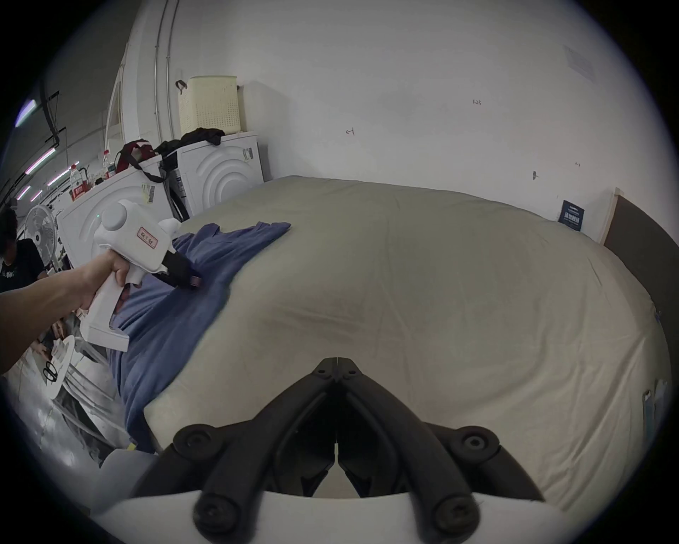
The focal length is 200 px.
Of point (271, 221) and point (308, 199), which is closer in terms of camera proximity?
point (271, 221)

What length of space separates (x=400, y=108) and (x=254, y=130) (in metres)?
1.004

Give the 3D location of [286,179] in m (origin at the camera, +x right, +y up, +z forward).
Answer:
(-0.309, 0.537, 1.055)

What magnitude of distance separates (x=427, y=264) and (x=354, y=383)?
0.309m

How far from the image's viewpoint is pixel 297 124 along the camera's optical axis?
0.982 m

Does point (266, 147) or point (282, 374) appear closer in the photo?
point (282, 374)

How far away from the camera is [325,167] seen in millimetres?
1084

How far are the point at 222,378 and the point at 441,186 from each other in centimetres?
107.5

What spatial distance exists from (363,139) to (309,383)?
1.111 metres

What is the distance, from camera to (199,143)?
2.286 feet

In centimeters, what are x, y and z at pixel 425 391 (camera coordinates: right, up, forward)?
(9.0, -12.4, 17.4)

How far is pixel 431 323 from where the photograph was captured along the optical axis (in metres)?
0.242

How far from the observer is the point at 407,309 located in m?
0.267

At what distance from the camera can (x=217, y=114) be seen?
0.850 meters

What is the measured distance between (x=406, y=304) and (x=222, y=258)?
37.7cm

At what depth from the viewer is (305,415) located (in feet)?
0.205

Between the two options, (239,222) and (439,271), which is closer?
(439,271)

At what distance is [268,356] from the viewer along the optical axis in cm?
22.1

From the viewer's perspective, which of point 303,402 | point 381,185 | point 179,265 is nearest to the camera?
point 303,402

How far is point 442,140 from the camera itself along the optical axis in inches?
28.72

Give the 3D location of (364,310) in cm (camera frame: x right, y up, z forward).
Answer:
(3.4, -5.2, 27.1)

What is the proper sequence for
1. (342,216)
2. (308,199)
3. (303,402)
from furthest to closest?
(308,199)
(342,216)
(303,402)

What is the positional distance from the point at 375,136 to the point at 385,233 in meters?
0.734
